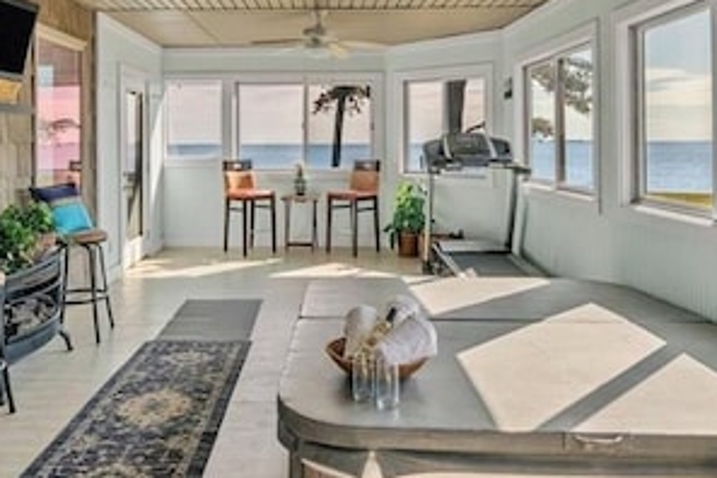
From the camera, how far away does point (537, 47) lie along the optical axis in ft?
21.8

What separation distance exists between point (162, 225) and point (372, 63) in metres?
3.59

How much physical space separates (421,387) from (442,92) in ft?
21.4

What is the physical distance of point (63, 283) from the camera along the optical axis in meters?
4.86

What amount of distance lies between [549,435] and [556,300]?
206cm

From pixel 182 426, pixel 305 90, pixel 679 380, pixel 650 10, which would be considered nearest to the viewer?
pixel 679 380

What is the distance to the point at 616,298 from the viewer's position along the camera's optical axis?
178 inches

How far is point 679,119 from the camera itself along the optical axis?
440 centimetres

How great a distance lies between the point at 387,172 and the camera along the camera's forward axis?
935 centimetres

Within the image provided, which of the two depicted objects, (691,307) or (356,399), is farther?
(691,307)

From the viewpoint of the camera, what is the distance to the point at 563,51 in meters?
6.11

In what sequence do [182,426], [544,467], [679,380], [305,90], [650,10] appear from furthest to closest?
[305,90] → [650,10] → [182,426] → [679,380] → [544,467]

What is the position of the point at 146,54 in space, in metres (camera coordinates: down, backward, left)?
(-2.29, -8.33, 2.63)

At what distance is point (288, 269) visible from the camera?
8153 millimetres

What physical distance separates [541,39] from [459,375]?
4434mm

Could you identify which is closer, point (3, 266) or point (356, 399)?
point (356, 399)

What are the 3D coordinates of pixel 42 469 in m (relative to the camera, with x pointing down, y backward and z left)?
(1.00, -3.21, 1.41)

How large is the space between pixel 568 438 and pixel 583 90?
4082 mm

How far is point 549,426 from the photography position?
8.35ft

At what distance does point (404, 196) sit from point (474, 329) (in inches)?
205

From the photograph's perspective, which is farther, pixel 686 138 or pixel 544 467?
pixel 686 138

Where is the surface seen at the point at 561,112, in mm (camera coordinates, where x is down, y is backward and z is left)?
(-1158, -6309, -1802)

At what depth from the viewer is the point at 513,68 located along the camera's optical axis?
7.50 metres
